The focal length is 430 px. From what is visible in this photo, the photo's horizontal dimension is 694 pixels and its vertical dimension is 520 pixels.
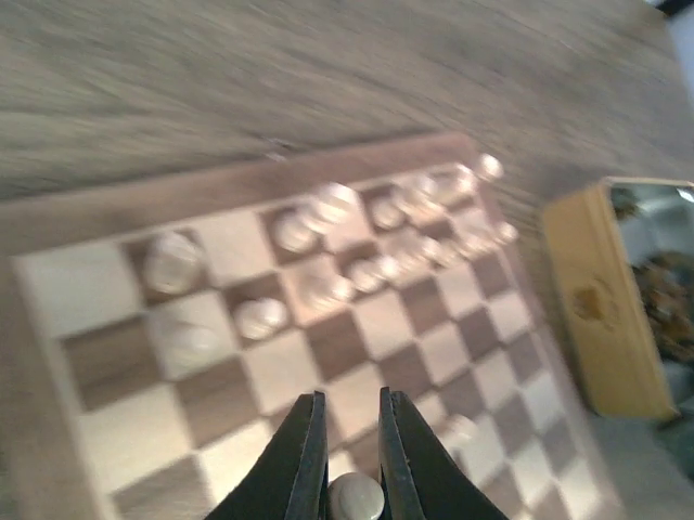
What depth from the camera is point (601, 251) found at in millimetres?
315

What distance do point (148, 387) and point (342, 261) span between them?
0.107 meters

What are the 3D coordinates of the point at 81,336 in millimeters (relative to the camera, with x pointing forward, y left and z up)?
(158, 101, -27)

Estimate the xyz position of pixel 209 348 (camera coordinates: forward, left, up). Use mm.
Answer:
(179, 60, -36)

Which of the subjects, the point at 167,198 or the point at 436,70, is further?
the point at 436,70

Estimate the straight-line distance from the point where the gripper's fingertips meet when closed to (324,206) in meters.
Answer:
0.095

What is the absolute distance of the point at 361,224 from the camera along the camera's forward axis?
23.6 cm

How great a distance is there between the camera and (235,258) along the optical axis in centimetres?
19.5

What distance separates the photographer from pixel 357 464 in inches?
7.78

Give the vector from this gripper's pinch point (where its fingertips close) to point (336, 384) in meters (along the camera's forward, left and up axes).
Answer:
(0.108, 0.008, -0.023)

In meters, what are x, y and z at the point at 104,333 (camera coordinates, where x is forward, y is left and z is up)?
(0.161, 0.095, -0.027)

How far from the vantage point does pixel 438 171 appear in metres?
0.277

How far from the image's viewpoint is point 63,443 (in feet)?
0.481

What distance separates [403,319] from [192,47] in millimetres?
195

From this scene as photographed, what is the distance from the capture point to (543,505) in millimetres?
249

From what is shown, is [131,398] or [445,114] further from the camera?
[445,114]

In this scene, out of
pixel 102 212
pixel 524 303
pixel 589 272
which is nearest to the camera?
pixel 102 212

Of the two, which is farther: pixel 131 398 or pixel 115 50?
pixel 115 50

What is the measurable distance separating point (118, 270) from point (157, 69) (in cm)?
12.1

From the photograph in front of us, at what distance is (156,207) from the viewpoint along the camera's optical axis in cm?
18.3

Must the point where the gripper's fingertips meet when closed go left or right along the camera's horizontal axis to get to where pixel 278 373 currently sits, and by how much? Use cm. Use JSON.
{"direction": "left", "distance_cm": 3.3}

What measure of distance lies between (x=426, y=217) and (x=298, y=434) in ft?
0.676

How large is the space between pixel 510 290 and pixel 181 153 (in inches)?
8.53

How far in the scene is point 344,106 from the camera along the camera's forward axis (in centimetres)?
28.5

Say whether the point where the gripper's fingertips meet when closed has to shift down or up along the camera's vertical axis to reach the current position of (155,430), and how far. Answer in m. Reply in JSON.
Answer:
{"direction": "down", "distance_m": 0.029}

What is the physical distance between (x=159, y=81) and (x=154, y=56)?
1.5 cm

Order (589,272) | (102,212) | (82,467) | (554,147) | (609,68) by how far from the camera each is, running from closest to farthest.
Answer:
(82,467), (102,212), (589,272), (554,147), (609,68)
